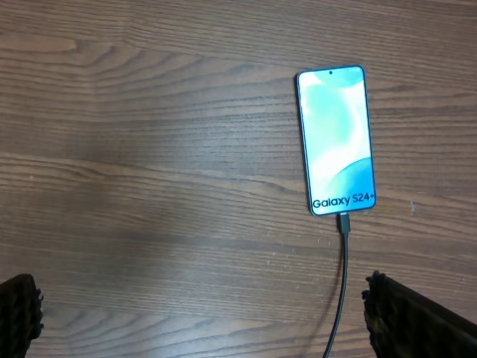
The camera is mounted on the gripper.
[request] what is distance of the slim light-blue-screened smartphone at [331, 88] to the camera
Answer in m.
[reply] 0.344 metres.
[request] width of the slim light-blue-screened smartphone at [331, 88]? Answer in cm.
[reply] 7.4 centimetres.
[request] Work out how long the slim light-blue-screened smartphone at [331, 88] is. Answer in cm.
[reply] 15.5 centimetres.
